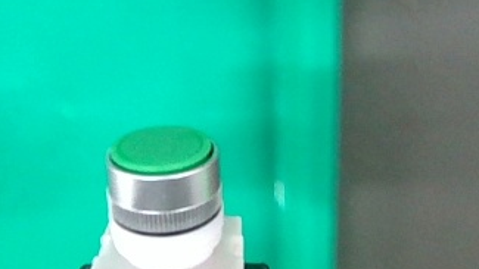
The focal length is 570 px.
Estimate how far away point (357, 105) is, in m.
0.276
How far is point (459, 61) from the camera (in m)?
0.264
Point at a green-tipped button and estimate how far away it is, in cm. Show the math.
Position in the image: (155, 150)
Opposite edges: (111, 150), (212, 150)
Apparent span = 212 - 111 = 101 px
Actual span ≈ 2.5 cm
Depth = focal length · actual span / apparent span = 570 · 2.5 / 101 = 14.1 cm
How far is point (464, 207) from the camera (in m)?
0.295
